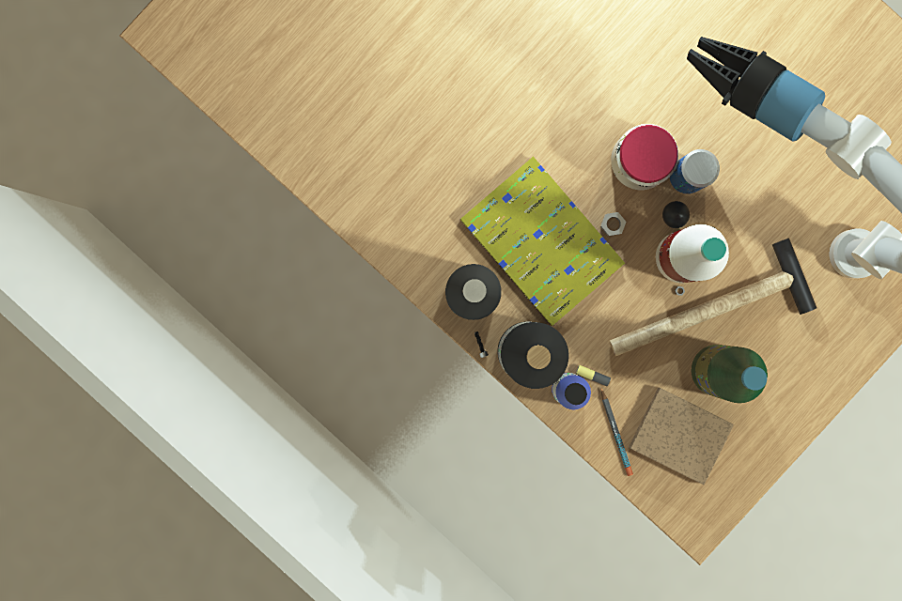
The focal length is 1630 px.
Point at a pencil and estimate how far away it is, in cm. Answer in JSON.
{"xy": [616, 435], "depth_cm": 238.8}
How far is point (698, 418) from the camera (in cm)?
237.2
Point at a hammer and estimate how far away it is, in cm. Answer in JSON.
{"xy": [728, 302], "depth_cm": 237.3}
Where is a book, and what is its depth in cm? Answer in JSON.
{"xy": [542, 241], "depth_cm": 238.1}
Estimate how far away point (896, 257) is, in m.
2.16
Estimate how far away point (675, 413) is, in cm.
237.2
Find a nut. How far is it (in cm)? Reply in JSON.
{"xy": [607, 229], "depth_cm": 238.2}
